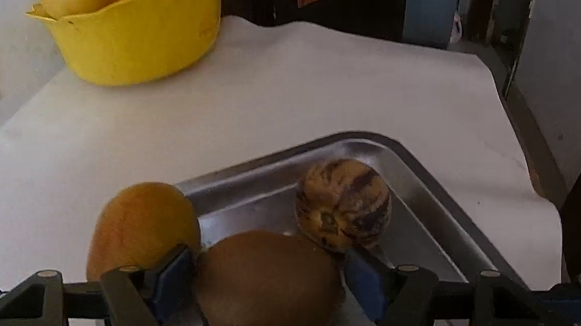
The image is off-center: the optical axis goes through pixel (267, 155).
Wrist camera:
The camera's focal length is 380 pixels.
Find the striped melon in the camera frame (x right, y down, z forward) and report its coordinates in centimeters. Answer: [3.4, 1.8, 17.2]
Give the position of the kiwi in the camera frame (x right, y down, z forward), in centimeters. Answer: [-0.1, 4.1, 11.4]
